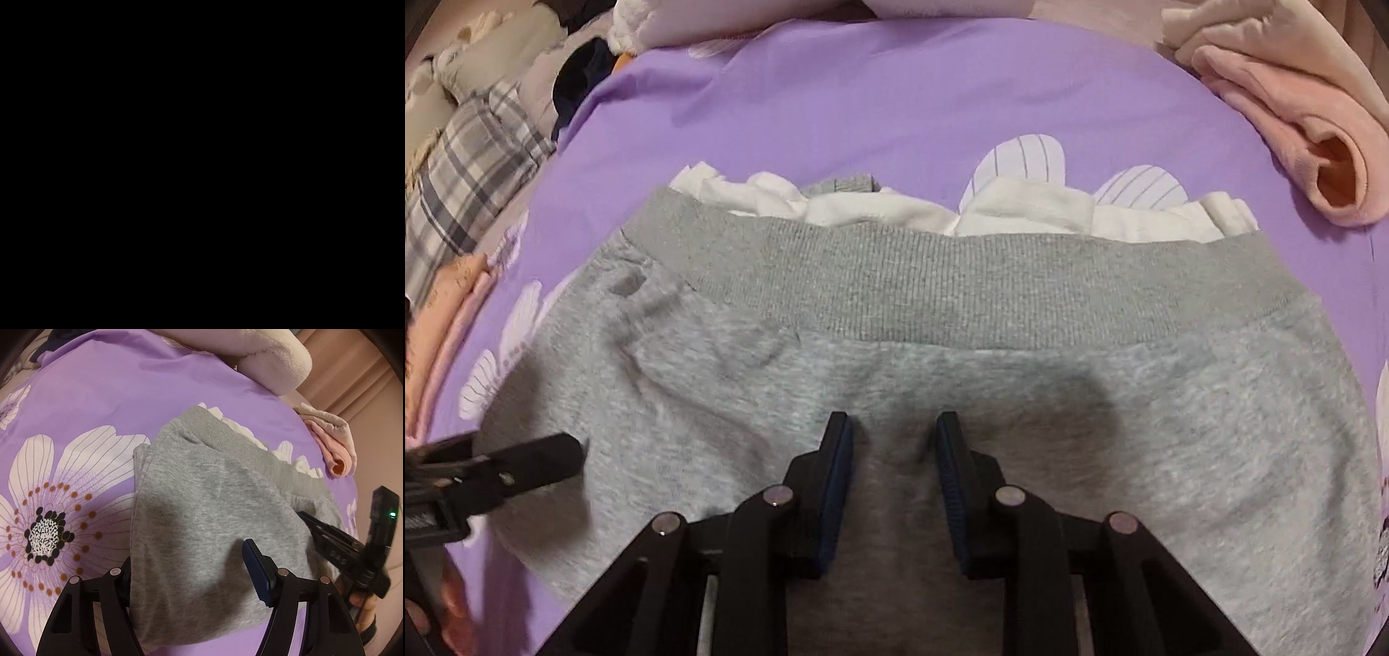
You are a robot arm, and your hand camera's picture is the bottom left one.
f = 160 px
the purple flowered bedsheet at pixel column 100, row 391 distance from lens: 14cm.
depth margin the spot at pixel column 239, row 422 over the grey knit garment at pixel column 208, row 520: 11cm.
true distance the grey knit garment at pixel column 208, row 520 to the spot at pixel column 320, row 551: 12cm.
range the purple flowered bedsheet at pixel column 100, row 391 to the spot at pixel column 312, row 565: 34cm.
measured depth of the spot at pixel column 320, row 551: 12cm.
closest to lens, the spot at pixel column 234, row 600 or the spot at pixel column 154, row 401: The spot at pixel column 234, row 600.
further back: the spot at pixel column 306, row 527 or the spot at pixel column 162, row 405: The spot at pixel column 162, row 405.
